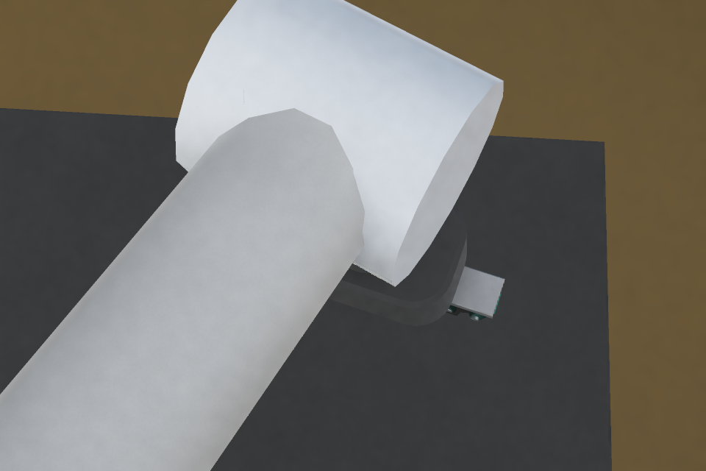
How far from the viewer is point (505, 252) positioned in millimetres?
759

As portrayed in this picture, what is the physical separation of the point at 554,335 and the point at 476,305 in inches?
6.11

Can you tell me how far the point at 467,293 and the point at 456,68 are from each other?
8.46 inches

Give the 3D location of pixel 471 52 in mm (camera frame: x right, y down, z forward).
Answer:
(169, -260, 1656)

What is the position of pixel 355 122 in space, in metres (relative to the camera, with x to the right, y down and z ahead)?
(0.001, -0.038, 0.392)

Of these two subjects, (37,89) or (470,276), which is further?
(37,89)

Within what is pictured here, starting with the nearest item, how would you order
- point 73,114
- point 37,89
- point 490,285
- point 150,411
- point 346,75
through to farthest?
point 150,411
point 346,75
point 490,285
point 73,114
point 37,89

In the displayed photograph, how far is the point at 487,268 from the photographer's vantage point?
75.5cm

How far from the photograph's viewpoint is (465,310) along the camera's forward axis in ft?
2.082

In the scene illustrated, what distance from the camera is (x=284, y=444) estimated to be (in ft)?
2.333

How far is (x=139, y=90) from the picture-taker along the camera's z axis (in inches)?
64.24

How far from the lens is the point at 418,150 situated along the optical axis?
1.272 feet

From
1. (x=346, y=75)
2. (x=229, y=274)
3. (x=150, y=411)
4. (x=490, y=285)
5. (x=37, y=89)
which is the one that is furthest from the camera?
(x=37, y=89)

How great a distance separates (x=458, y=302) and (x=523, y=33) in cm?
113.2

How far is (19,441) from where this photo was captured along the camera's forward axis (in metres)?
0.318

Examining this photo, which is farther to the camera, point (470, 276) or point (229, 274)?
point (470, 276)

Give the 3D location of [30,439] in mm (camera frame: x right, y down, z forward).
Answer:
(-88, 56, 318)

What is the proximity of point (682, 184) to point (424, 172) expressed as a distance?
126.6cm

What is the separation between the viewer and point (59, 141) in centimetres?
78.8

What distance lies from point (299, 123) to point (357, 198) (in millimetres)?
32

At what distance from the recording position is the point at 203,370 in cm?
34.3

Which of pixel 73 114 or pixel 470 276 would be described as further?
pixel 73 114

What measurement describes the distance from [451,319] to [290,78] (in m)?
0.370
